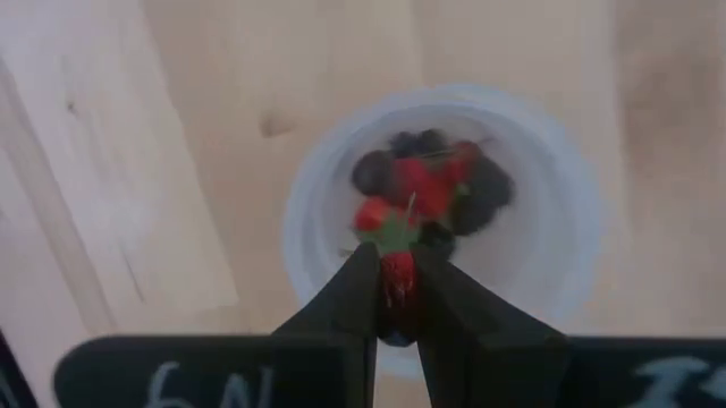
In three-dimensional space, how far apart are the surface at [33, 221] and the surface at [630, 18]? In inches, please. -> 14.2in
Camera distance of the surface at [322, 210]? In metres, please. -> 0.213m
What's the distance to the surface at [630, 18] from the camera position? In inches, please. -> 6.9in
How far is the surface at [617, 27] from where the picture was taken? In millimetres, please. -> 177mm
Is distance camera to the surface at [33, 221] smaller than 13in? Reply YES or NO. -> YES
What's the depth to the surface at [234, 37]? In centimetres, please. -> 19.7cm
